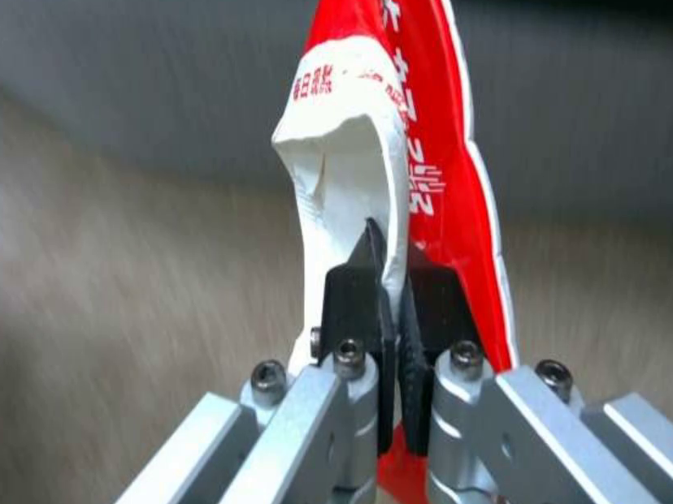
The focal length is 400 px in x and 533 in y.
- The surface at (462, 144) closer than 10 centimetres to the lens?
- no
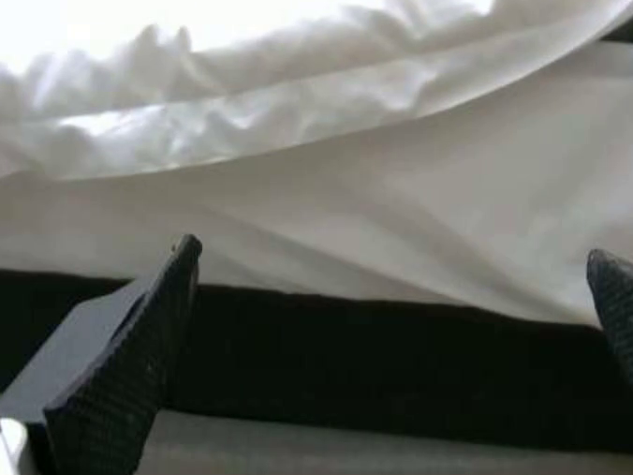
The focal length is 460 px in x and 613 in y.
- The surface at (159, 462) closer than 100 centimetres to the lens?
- yes
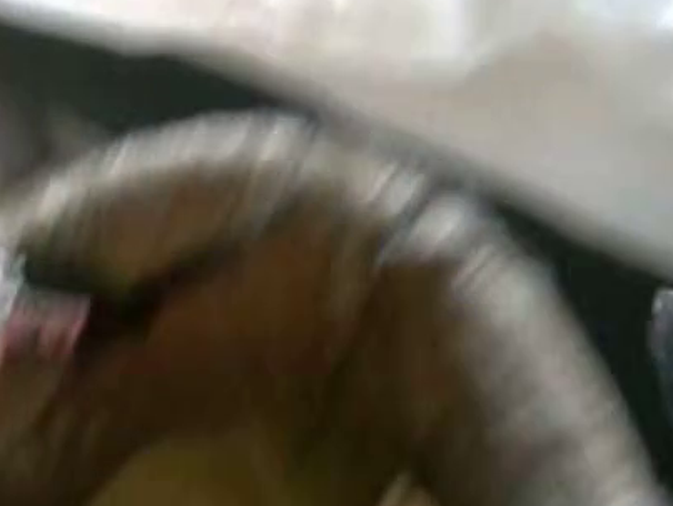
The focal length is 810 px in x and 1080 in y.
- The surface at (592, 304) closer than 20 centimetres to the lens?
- no
